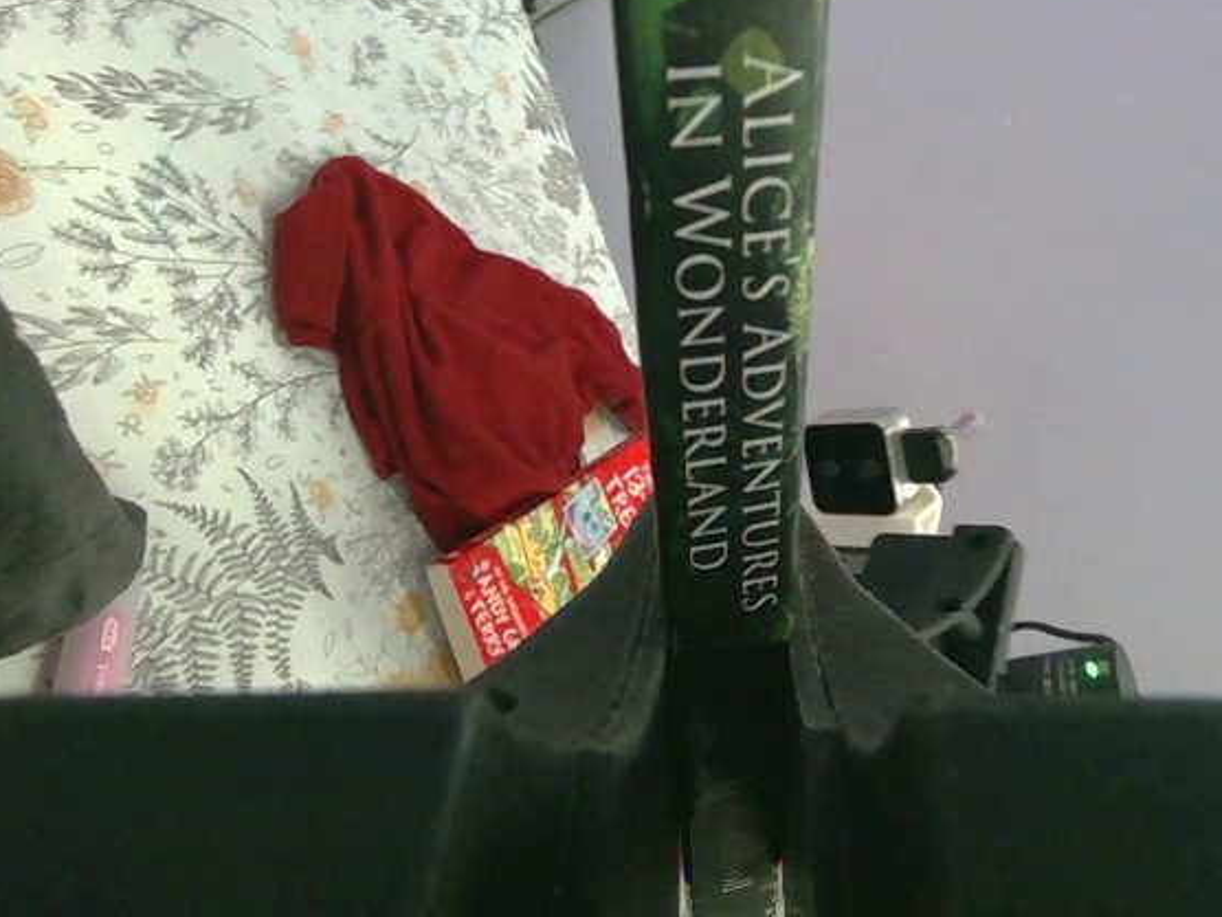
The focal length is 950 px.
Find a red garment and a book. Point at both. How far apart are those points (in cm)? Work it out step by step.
Red garment: at (478, 346), depth ~ 54.4 cm
Book: at (504, 581), depth ~ 52.6 cm
Offset in the image plane ~ 13.3 cm
Depth offset = 54.4 - 52.6 = 1.8 cm
Distance = sqrt(offset in the image plane**2 + depth offset**2) = sqrt(13.3**2 + 1.8**2) = 13.4 cm
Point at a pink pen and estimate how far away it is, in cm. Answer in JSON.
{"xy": [97, 647], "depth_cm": 35.1}
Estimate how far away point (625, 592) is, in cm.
10.2
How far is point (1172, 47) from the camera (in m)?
0.683
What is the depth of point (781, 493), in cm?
8.4
